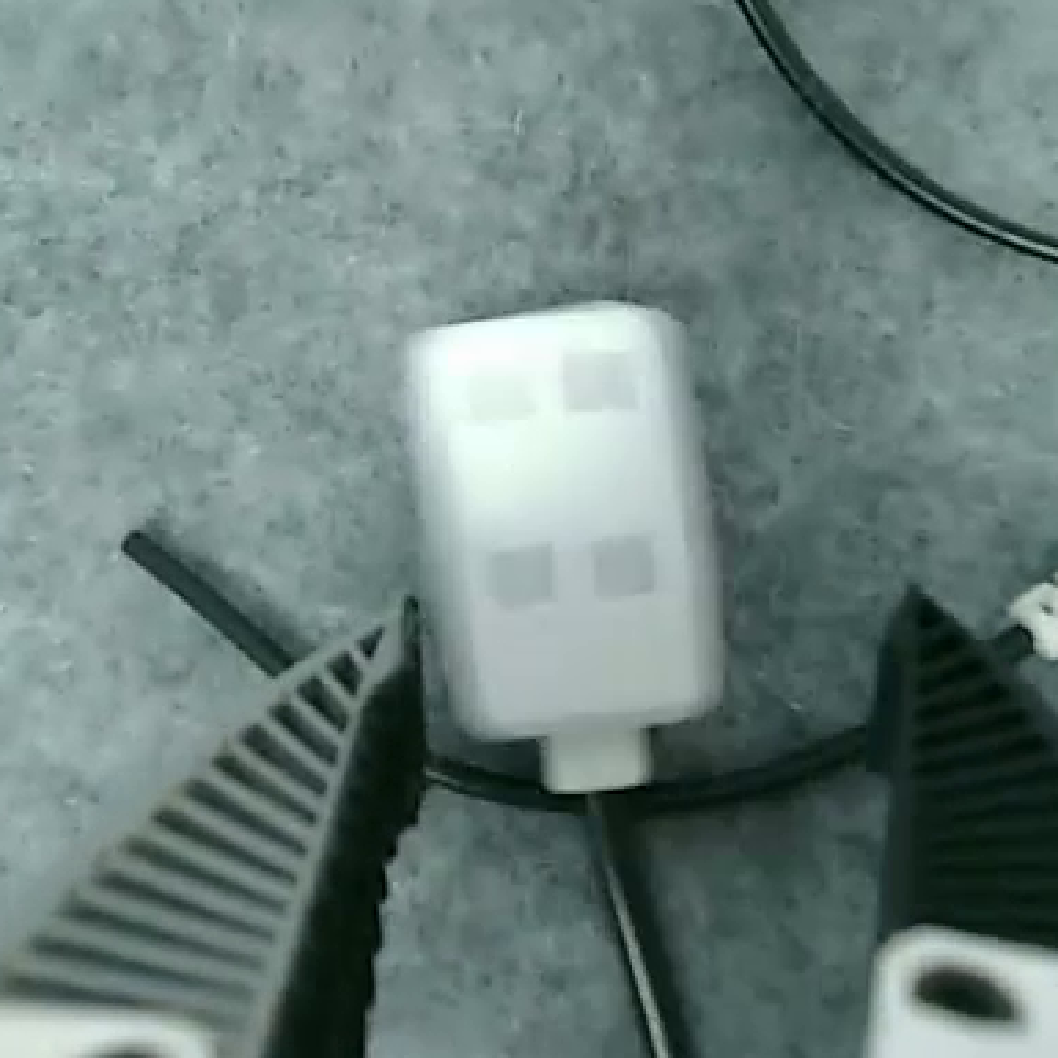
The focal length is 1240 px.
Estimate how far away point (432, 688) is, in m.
0.161
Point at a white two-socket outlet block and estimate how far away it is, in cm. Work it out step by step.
Position in the image: (572, 586)
Edge pixels: (535, 314), (601, 791)
Size in pixels = sqrt((601 - 535)^2 + (791 - 314)^2) = 482 px
Actual size: about 5.9 cm
Distance from the camera = focal length * actual size / size in pixels = 1240 * 5.9 / 482 = 15.2 cm
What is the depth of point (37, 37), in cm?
17.7
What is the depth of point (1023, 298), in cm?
17.6
